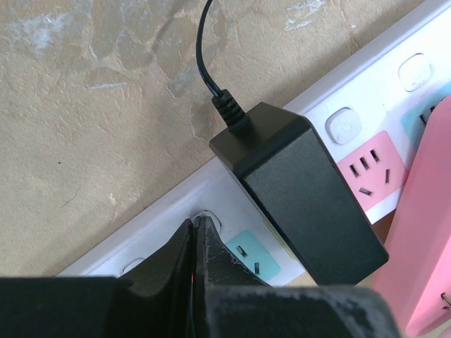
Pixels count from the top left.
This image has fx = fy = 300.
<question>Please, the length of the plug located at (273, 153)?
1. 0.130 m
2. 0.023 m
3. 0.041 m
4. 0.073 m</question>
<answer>4</answer>
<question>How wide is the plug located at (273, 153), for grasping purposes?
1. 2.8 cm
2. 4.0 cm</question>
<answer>1</answer>
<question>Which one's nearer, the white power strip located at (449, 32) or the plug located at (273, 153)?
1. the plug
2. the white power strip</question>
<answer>1</answer>
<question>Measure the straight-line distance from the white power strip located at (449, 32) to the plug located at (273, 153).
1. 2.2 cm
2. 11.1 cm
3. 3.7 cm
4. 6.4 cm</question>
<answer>2</answer>
